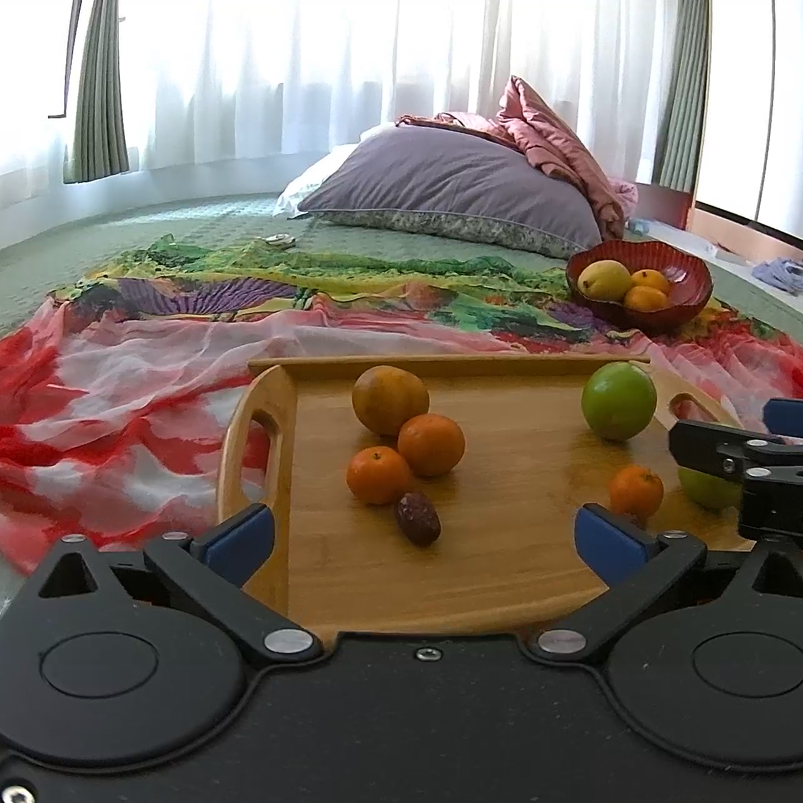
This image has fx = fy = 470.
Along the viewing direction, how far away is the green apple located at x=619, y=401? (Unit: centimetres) 30.7
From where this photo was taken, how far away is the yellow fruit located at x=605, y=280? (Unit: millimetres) 576
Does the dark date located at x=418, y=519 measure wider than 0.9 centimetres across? Yes.
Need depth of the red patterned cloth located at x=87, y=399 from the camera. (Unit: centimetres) 31.6
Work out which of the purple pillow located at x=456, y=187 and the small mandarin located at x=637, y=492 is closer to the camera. small mandarin
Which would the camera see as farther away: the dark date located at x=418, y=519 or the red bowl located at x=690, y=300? red bowl
